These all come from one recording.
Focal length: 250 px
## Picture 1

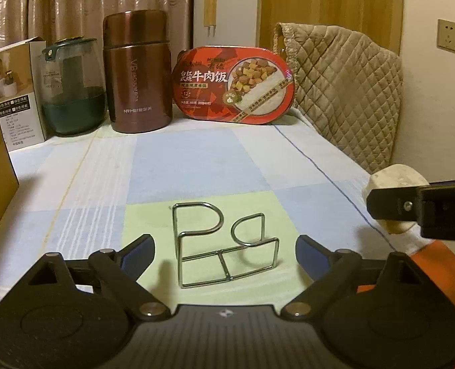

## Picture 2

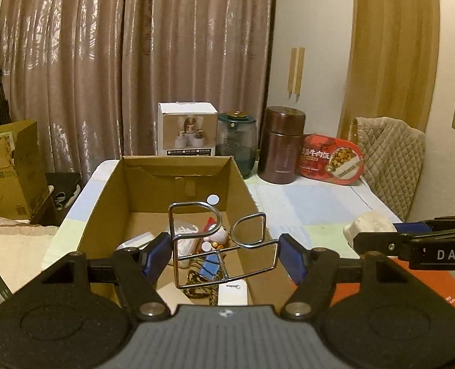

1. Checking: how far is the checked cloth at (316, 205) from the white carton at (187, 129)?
about 361 millimeters
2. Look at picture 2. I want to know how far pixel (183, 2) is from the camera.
about 1155 millimeters
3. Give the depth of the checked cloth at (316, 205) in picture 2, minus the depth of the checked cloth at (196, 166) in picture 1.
293 millimeters
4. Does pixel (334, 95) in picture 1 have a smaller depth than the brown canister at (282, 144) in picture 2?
yep
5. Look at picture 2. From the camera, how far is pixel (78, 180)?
about 1471 millimeters
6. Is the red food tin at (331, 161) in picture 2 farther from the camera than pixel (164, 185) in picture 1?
yep
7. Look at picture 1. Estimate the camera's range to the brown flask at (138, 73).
about 327 millimeters
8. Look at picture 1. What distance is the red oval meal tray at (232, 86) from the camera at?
about 389 millimeters
